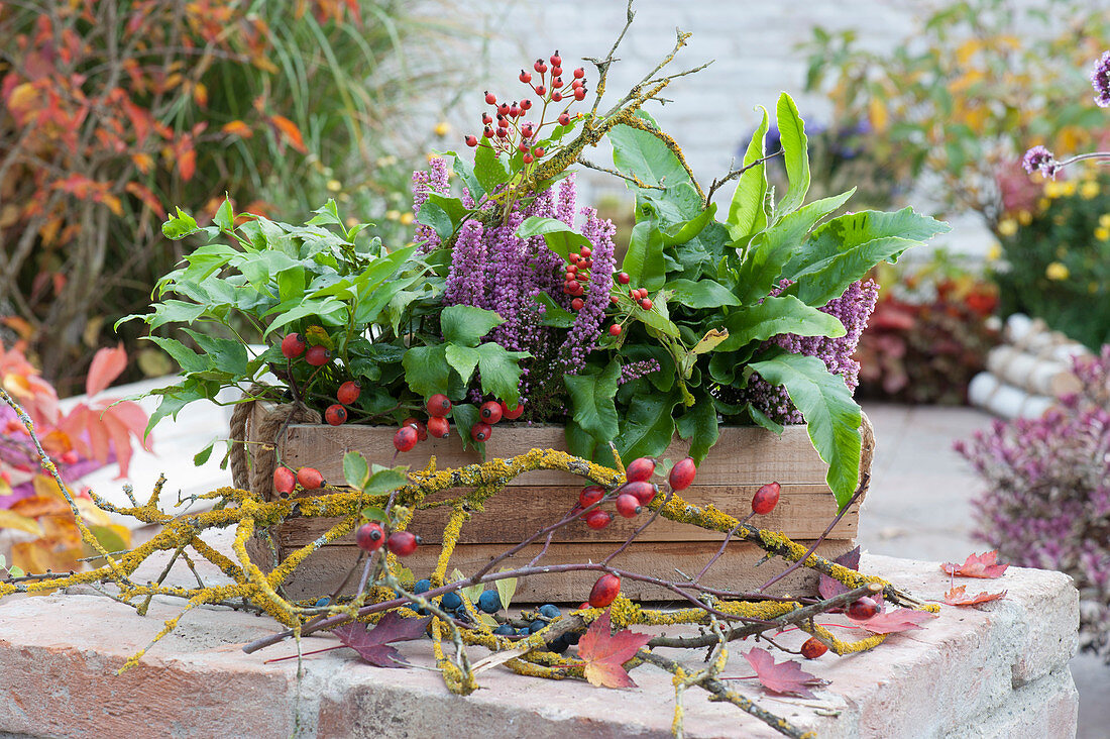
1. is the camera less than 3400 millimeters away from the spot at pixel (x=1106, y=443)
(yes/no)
yes
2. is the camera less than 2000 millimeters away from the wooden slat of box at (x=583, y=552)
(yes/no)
yes
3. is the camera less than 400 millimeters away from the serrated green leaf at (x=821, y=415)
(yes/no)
no
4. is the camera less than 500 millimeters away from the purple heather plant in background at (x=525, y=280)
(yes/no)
no
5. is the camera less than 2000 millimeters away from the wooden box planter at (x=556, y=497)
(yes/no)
yes
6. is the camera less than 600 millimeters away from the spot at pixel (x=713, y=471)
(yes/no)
no
